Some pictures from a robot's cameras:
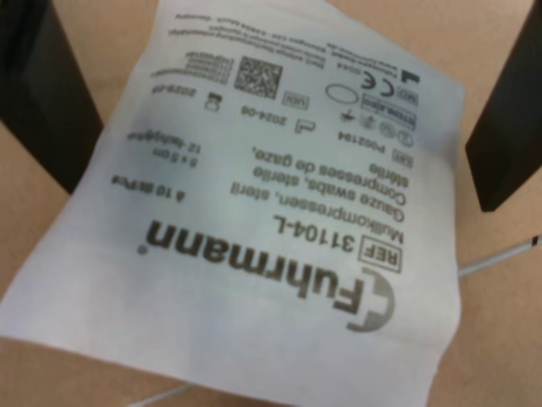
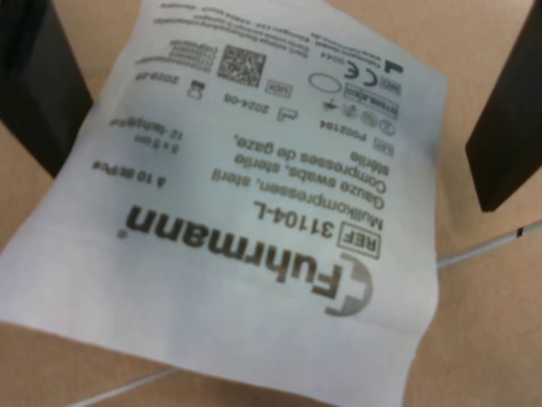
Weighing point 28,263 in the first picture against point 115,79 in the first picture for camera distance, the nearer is point 28,263 in the first picture.
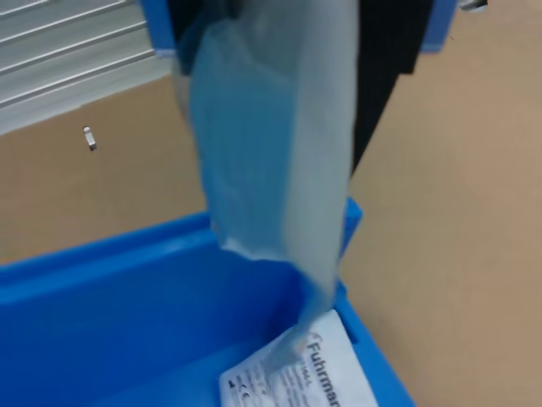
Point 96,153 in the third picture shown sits 404 mm from the camera.
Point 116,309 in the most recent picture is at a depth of 215 mm.
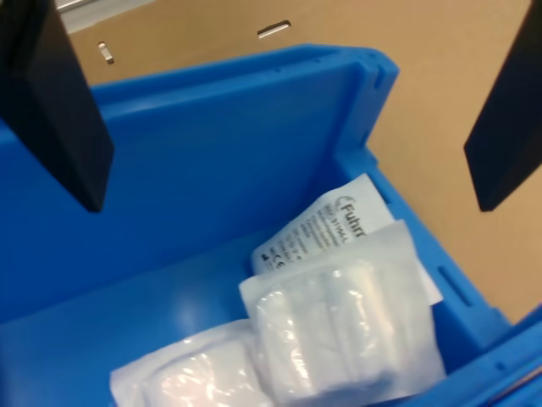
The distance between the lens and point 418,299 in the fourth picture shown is 220 mm.
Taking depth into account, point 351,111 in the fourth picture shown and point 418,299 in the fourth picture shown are 94 mm apart.
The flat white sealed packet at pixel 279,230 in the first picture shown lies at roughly 83 mm from the camera.
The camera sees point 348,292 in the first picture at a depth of 79 mm.
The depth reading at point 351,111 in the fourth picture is 253 mm.
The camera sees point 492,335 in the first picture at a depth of 117 mm.
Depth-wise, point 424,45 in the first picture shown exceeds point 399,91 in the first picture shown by 57 mm.
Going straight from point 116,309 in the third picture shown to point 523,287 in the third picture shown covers 249 mm.
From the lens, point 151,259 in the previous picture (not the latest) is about 198 mm away.
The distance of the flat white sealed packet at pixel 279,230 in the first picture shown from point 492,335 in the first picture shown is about 64 mm.
